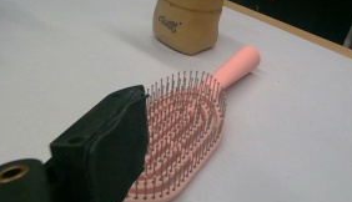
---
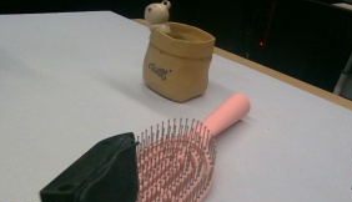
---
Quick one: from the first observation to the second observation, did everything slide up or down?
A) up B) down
B)
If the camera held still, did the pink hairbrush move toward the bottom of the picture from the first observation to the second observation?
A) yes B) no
A)
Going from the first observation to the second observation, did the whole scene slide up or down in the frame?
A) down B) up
A)
